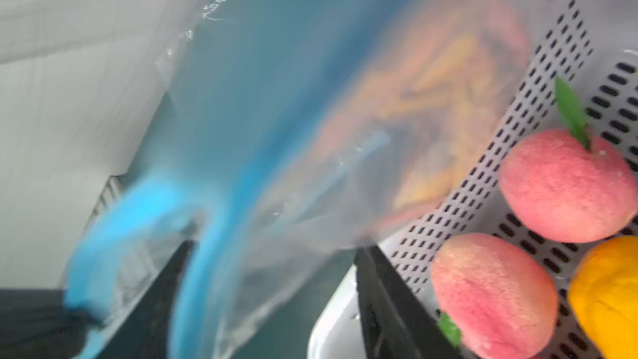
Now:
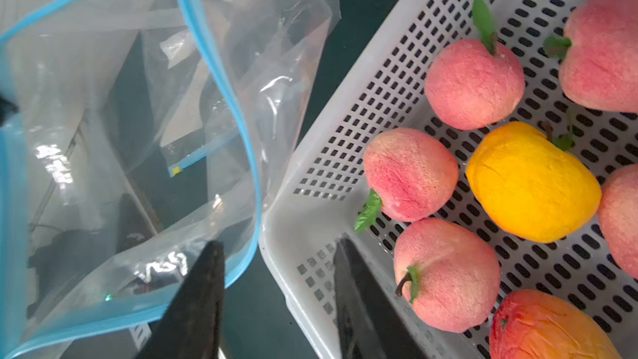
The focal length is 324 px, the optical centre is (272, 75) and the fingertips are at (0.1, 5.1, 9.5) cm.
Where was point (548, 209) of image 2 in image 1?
out of view
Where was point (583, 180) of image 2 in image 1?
out of view
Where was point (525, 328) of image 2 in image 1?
out of view
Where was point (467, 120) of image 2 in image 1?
[567, 236]
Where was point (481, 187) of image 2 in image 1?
[602, 333]
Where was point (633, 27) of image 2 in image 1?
out of view
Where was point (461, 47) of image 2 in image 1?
[549, 144]
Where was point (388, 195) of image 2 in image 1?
[474, 332]
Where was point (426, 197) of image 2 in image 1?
[525, 339]
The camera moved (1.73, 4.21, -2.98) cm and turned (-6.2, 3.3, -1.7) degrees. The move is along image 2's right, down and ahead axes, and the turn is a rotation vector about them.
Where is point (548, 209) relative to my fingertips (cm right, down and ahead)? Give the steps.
Same point in image 1: out of view, so can't triangulate
Depth ≈ 20.2 cm
Right of the camera ≈ 17.2 cm
Down from the camera ≈ 7.8 cm
From the fingertips = (right, down, depth) - fingertips = (17.2, 7.8, 20.2) - (0.1, 5.1, 9.5) = (17.1, 2.7, 10.7) cm
Between the fingers? no
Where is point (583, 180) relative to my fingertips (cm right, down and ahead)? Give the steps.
Same point in image 1: out of view, so can't triangulate
Depth ≈ 20.0 cm
Right of the camera ≈ 19.2 cm
Down from the camera ≈ 6.1 cm
From the fingertips = (right, down, depth) - fingertips = (19.2, 6.1, 20.0) - (0.1, 5.1, 9.5) = (19.1, 1.0, 10.5) cm
Between the fingers? no
